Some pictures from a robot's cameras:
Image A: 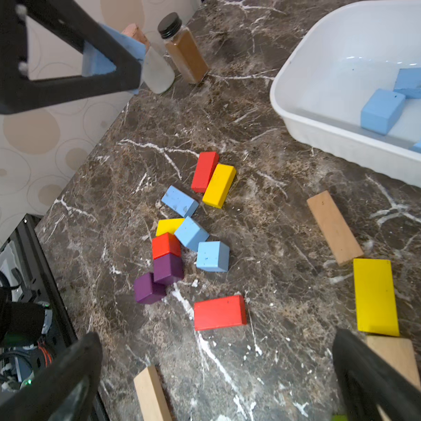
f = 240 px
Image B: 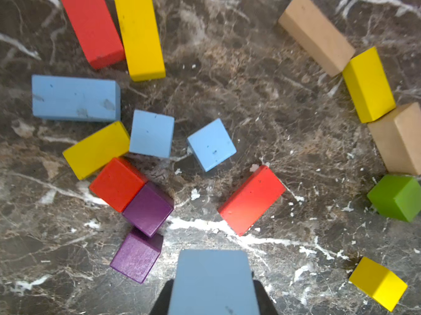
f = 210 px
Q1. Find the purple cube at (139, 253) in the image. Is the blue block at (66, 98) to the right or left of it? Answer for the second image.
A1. left

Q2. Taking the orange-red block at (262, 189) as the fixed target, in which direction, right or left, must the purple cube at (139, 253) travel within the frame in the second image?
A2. right

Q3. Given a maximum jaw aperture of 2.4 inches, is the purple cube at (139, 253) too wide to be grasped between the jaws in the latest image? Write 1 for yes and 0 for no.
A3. 0

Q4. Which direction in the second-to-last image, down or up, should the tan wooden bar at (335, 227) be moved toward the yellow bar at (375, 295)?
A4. down

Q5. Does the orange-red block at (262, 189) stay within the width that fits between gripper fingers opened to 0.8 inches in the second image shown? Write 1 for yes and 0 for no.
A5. 0

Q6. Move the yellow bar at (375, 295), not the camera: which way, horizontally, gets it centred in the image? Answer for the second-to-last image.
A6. left

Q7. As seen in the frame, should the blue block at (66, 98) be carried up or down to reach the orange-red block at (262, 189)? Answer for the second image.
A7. down

